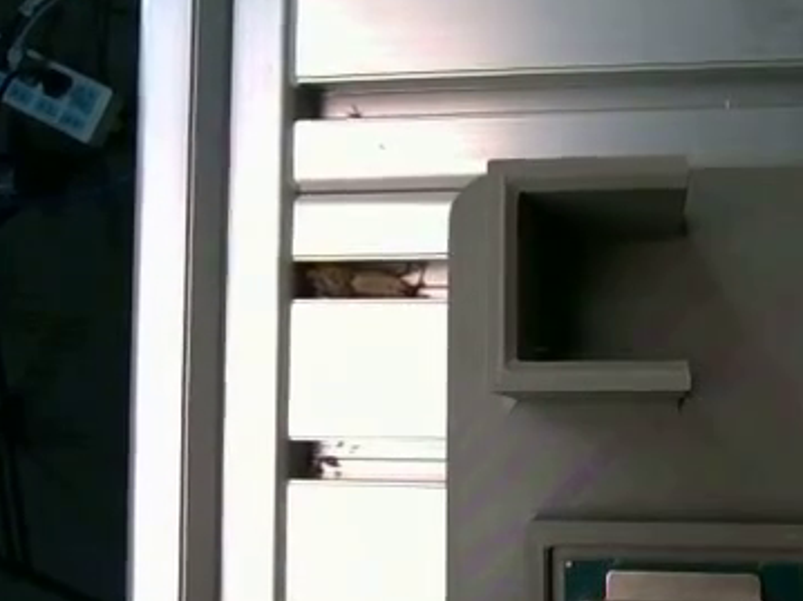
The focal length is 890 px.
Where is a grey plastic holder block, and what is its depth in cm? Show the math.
Position in the image: (558, 213)
Edge pixels: (572, 161), (574, 395)
Size in the image = sqrt((574 - 572)^2 + (395 - 161)^2) = 234 px
True size ≈ 3.8 cm
Depth = focal length * true size / size in the image = 890 * 3.8 / 234 = 14.5 cm
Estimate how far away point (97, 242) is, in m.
1.018
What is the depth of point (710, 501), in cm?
17.3
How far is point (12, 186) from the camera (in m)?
1.037
